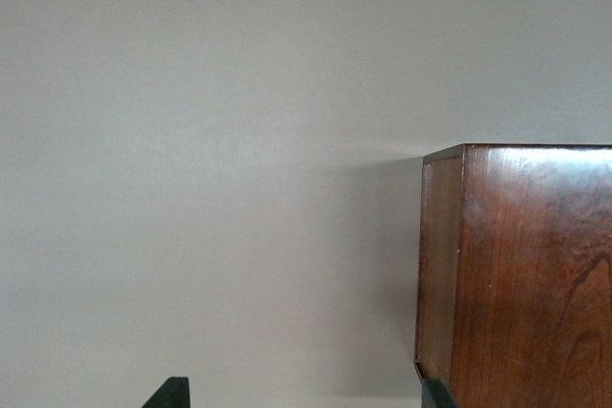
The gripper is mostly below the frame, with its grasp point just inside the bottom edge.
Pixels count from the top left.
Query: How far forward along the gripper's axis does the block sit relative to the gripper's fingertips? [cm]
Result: 27.1cm.
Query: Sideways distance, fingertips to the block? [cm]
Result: Right: 23.8cm.
